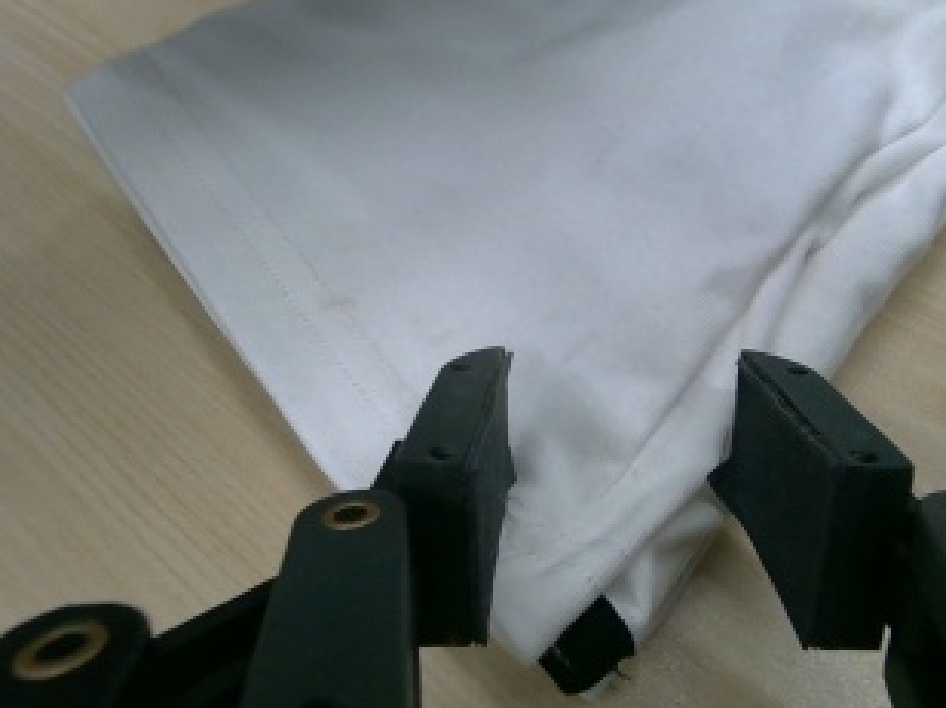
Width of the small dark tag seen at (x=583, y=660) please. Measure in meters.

0.013

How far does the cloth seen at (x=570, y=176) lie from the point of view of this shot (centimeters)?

14.9

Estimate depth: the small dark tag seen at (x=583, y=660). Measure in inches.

3.6

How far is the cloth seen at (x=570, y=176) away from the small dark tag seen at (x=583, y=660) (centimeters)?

10.1

